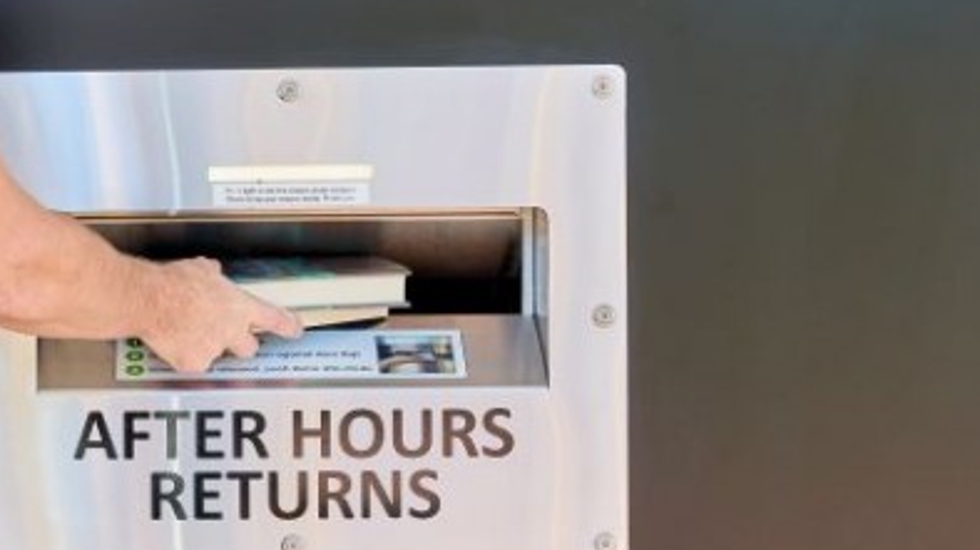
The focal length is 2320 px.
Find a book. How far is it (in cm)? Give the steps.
Pixel: (324, 282)
Edges: (227, 275), (406, 287)
Apparent size = √((406 - 227)² + (287 - 275)²) = 179 px
Physical size ≈ 16.4 cm
Distance from the camera = focal length × physical size / apparent size = 2320 × 16.4 / 179 = 212.6 cm
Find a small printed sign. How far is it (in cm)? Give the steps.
Pixel: (319, 359)
Edges: (118, 367), (463, 352)
Apparent size = √((463 - 118)² + (367 - 352)²) = 345 px
Physical size ≈ 31.4 cm
Distance from the camera = focal length × physical size / apparent size = 2320 × 31.4 / 345 = 211.2 cm
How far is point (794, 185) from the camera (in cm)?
206.4
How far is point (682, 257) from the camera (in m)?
2.077
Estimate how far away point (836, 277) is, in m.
2.068
